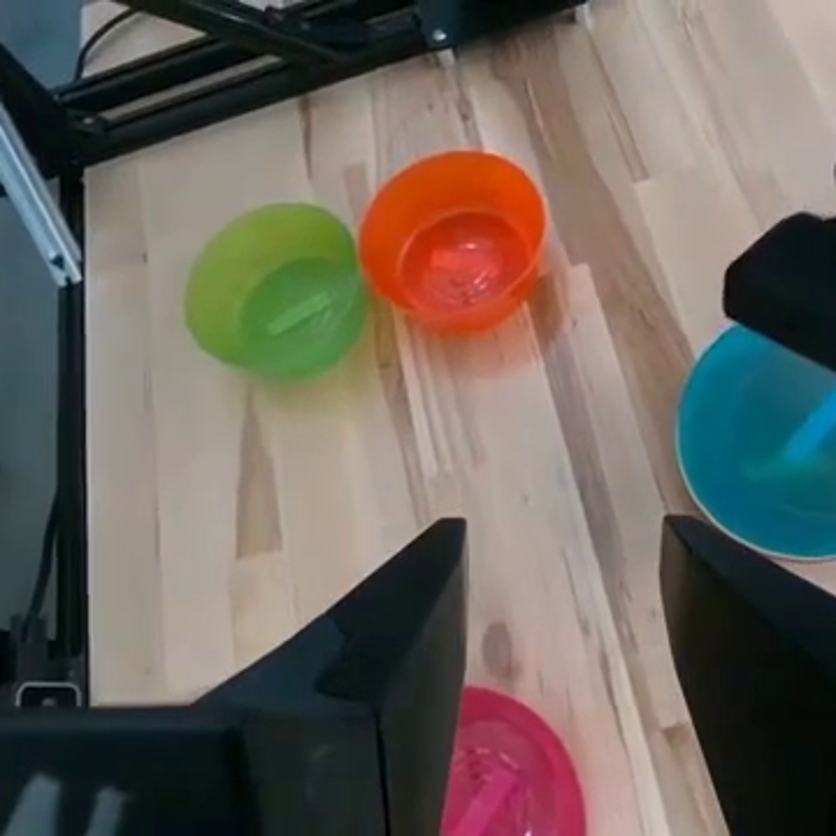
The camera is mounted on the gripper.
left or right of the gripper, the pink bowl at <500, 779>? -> left
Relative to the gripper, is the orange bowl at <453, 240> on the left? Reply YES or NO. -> YES
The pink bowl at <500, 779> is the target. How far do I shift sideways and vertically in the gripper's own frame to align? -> left 0.011 metres, down 0.255 metres
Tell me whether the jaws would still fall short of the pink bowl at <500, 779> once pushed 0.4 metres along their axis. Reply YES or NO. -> NO
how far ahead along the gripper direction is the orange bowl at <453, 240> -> approx. 0.424 metres
